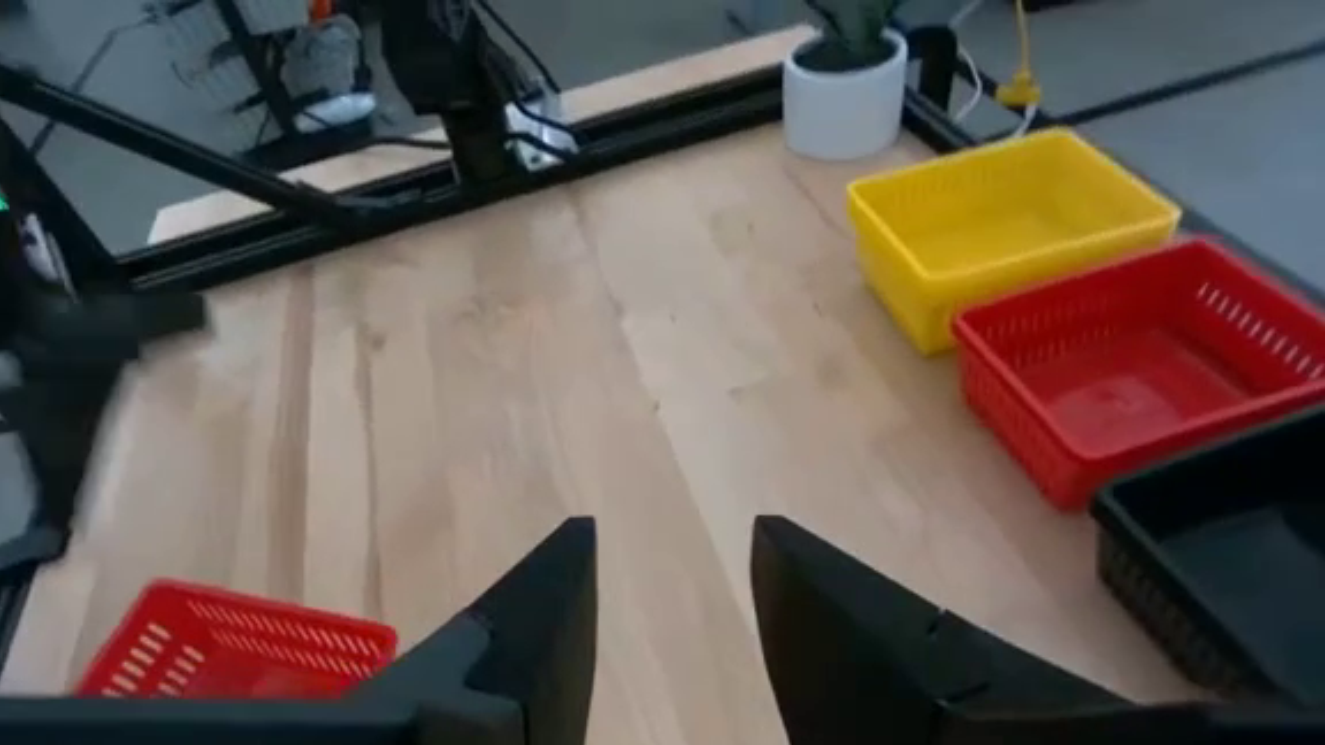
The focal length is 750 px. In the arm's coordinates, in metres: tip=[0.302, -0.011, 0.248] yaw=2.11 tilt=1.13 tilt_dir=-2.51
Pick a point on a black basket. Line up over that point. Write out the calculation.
Black basket: at (1213, 520)
Where the gripper would land: below the image
Error right in the image: about 0.235 m
Error up in the image: about 0.147 m
Image right, in the arm's axes = (cos(yaw), sin(yaw)) = (cos(2.11), sin(2.11)) = (-0.513, 0.858)
Image up, in the arm's axes = (-sin(yaw), cos(yaw)) = (-0.858, -0.513)
Move = error right * image right + error up * image up = 0.235 * (-0.513, 0.858) + 0.147 * (-0.858, -0.513) = (-0.247, 0.126) m
Goal = tip + move = (0.302, -0.011) + (-0.247, 0.126) = (0.055, 0.115) m
Length of the move = sqrt((-0.247)^2 + 0.126^2) = 0.277 m
Lined up before the move (within 0.02 m)? 0.277 >= 0.02, so no
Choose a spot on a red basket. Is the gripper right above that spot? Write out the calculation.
Red basket: at (1158, 352)
Where the gripper would land: below the image
Error right in the image: about 0.267 m
Error up in the image: about 0.262 m
Image right, in the arm's axes = (cos(yaw), sin(yaw)) = (cos(2.11), sin(2.11)) = (-0.513, 0.858)
Image up, in the arm's axes = (-sin(yaw), cos(yaw)) = (-0.858, -0.513)
Move = error right * image right + error up * image up = 0.267 * (-0.513, 0.858) + 0.262 * (-0.858, -0.513) = (-0.362, 0.095) m
Goal = tip + move = (0.302, -0.011) + (-0.362, 0.095) = (-0.060, 0.084) m
Length of the move = sqrt((-0.362)^2 + 0.095^2) = 0.374 m
Lined up (within 0.02 m)? 0.374 >= 0.02, so no
